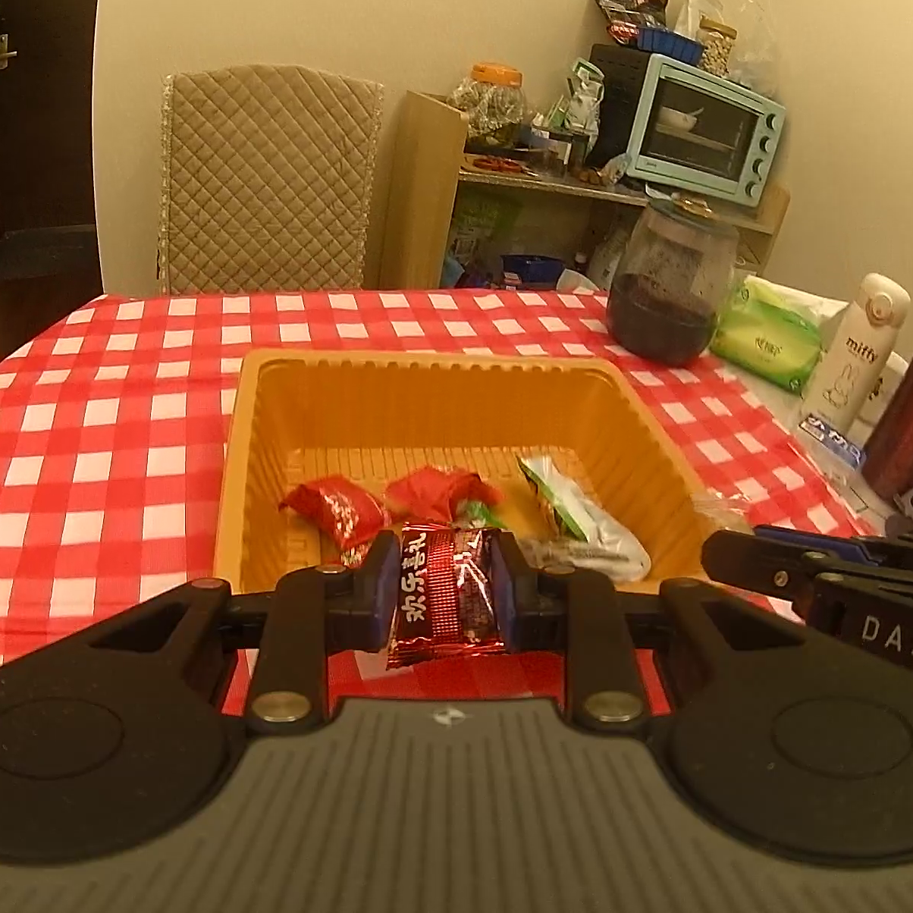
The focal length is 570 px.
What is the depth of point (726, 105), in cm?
109.6
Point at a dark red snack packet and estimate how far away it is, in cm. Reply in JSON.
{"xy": [334, 503], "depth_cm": 31.2}
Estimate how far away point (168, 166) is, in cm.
90.3
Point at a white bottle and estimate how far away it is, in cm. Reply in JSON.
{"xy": [839, 387], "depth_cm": 50.7}
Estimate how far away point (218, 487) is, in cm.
34.3
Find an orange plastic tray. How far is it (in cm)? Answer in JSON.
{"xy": [312, 415], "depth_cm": 38.2}
